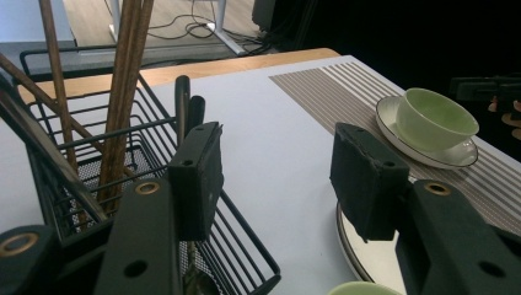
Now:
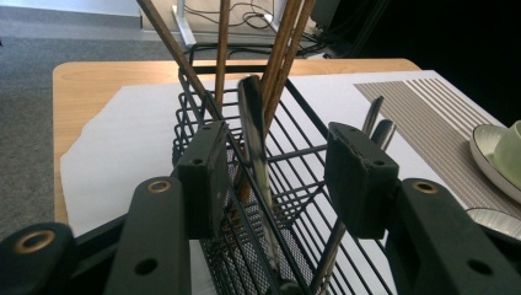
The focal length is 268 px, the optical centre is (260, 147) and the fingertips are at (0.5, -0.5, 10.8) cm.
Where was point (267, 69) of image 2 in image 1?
[114, 69]
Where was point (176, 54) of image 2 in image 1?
[3, 64]
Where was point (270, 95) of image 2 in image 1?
[123, 92]
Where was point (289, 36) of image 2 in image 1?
[135, 35]
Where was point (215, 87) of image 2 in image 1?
[56, 94]
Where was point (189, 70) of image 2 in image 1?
[22, 78]
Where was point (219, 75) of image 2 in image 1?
[56, 79]
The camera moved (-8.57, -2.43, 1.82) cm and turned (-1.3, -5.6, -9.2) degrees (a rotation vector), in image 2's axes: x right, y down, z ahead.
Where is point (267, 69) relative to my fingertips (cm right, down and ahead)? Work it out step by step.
Match in image 1: (114, 69)
Lens distortion: small
With the camera's turn undone = (114, 69) rotated by (1.3, 5.6, 9.2) degrees = (159, 46)
Shift in x = 159 - 267 = -108 px
Pixels from centre = 159 - 260 = -101 px
Depth = (focal length * move right - pixels from centre * move ahead) / shift = (268 * (-8.57) - (-101) * 1.82) / (-108) = (-2296.76 - (-183.82)) / (-108) = -2112.94 / (-108) = 19.6 cm
Right of the camera = (x - centre x) * depth / focal length = (267 - 260) * 19.6 / 268 = 0.5 cm
Down from the camera = (y - centre y) * depth / focal length = (69 - 147) * 19.6 / 268 = -5.7 cm
From the fingertips = (right, down, depth) - fingertips = (0.5, -5.7, 19.6) - (0.5, -0.5, 10.8) = (0.0, -5.2, 8.8) cm
Would the fingertips close on that exact spot? no
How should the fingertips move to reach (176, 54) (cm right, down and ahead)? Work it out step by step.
Match in image 1: (3, 64)
Lens distortion: small
With the camera's turn undone = (3, 64) rotated by (1.3, 5.6, 9.2) degrees = (62, 29)
Shift in x = 62 - 176 = -114 px
Pixels from centre = 62 - 260 = -198 px
Depth = (focal length * move right - pixels from centre * move ahead) / shift = (268 * (-8.57) - (-198) * 1.82) / (-114) = (-2296.76 - (-360.36)) / (-114) = -1936.4 / (-114) = 17.0 cm
Right of the camera = (x - centre x) * depth / focal length = (176 - 260) * 17.0 / 268 = -5.3 cm
Down from the camera = (y - centre y) * depth / focal length = (54 - 147) * 17.0 / 268 = -5.9 cm
From the fingertips = (right, down, depth) - fingertips = (-5.3, -5.9, 17.0) - (0.5, -0.5, 10.8) = (-5.8, -5.4, 6.2) cm
Would the fingertips close on that exact spot? no
